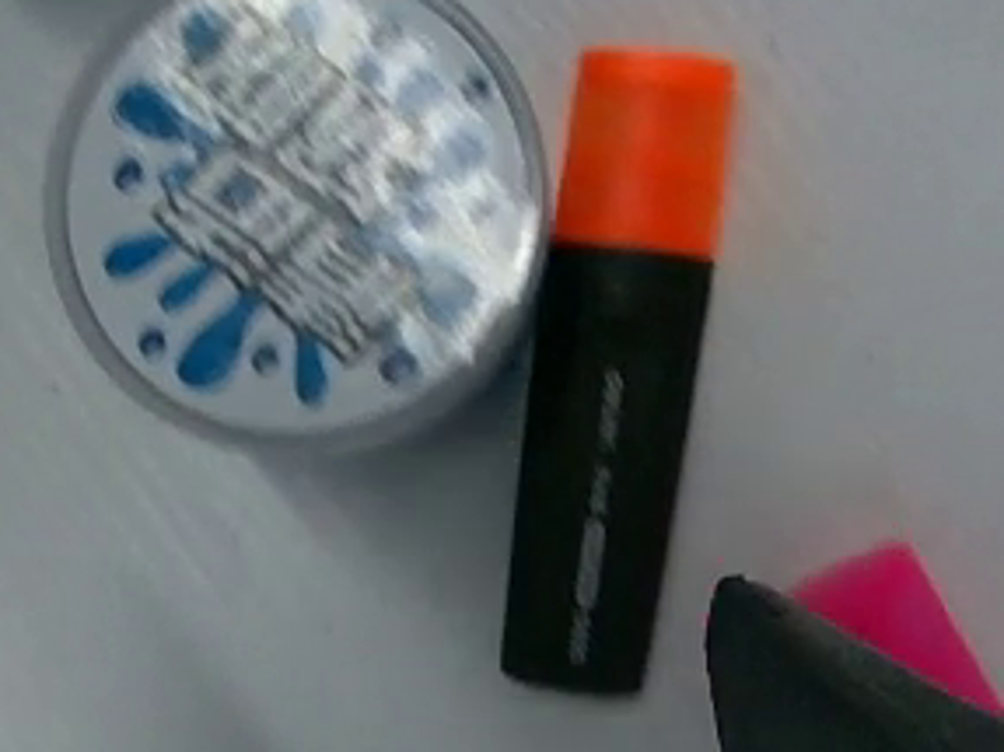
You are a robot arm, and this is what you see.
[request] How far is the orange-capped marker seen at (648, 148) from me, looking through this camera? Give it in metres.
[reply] 0.217 metres.
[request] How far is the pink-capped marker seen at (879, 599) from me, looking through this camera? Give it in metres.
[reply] 0.215 metres.
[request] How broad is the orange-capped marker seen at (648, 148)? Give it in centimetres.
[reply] 2.5 centimetres.
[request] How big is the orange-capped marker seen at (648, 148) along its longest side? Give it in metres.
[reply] 0.104 metres.
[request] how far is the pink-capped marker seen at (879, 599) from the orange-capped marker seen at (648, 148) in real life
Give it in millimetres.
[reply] 80 millimetres.
